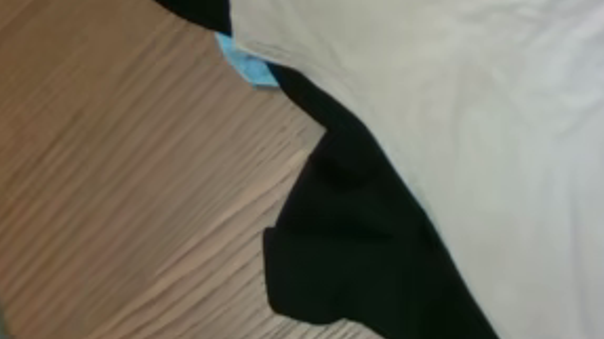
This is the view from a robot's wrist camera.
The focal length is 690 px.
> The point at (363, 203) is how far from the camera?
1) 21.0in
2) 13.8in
2
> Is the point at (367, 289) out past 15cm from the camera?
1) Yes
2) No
1
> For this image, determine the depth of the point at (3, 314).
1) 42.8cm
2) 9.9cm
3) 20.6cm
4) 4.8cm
1
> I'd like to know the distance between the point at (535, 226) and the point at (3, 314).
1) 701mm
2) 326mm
2
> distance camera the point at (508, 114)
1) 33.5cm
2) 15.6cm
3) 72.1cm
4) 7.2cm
1
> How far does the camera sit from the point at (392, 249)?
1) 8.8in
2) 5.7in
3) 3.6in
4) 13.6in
4
